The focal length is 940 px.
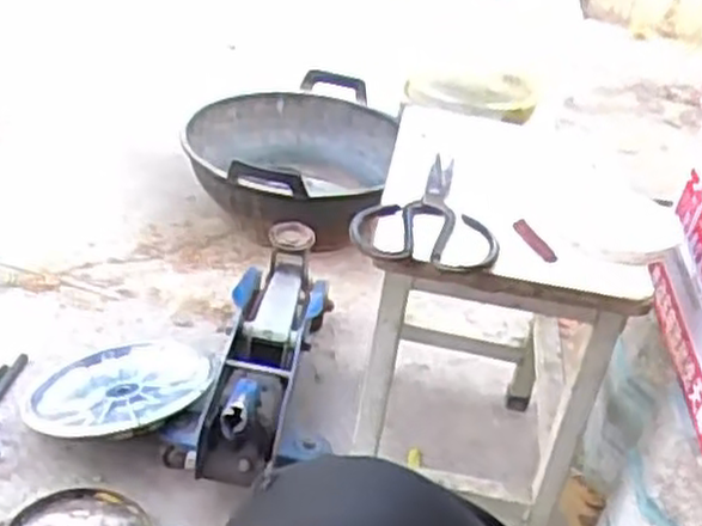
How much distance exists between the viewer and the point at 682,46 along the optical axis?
8.483 ft

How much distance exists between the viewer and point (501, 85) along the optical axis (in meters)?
1.492

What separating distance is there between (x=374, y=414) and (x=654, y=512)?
0.268 metres

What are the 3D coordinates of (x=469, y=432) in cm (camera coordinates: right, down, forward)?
(14.6, 20.8, 114.4)

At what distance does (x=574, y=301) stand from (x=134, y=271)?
0.725 metres

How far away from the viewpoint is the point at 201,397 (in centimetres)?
100.2

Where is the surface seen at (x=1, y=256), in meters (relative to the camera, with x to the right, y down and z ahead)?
(-0.464, -0.008, 1.242)

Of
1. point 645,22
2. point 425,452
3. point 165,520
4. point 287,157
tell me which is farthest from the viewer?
point 645,22

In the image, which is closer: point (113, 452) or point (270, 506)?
point (270, 506)

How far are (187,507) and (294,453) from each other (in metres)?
0.124

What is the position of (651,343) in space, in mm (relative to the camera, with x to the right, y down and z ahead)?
(324, 88, 1011)

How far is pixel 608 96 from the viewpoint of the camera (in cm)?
215.4

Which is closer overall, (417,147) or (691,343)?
(691,343)

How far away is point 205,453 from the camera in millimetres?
924

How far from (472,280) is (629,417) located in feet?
1.254

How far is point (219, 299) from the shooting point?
1.275 m

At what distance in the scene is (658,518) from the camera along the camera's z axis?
0.836m

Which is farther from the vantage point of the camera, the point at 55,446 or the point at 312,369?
the point at 312,369

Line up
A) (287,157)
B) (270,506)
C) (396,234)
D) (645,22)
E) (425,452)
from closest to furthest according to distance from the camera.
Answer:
(270,506) < (396,234) < (425,452) < (287,157) < (645,22)

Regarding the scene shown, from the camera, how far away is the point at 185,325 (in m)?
1.225

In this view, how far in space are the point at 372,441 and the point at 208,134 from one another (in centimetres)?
74.9

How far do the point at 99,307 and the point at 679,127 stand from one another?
1476 mm

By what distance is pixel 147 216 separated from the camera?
55.25 inches
